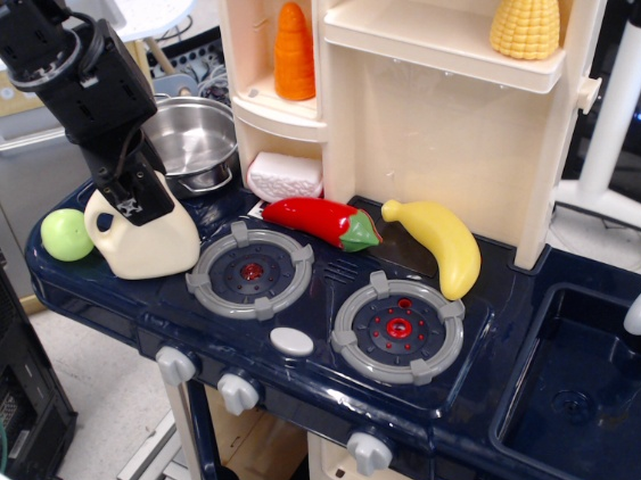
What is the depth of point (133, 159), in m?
0.38
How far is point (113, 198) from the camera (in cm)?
38.5
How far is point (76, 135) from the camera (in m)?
0.37
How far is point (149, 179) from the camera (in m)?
0.39
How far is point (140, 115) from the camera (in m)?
0.37
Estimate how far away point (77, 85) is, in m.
0.35
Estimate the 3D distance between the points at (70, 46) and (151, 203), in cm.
9.8
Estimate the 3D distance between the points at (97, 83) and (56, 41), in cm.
2.7
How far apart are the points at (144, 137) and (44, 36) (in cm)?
9.8
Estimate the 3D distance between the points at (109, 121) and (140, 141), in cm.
5.3
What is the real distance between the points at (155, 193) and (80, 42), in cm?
8.8
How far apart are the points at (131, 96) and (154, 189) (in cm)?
5.3
